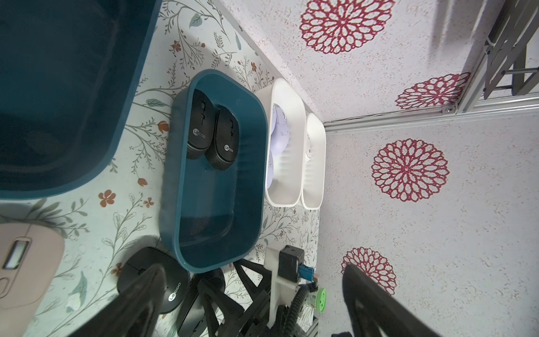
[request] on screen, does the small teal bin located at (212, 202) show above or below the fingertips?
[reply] above
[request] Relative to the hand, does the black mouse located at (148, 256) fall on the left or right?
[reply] left
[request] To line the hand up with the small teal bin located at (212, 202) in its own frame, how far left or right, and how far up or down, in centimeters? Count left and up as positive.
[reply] [7.5, -10.6]
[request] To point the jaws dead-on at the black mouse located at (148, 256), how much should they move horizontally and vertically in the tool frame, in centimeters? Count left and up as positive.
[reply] [13.0, -10.6]
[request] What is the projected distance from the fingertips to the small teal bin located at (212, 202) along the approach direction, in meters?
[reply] 0.196
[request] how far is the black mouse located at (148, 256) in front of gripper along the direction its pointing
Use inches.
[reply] 3.8
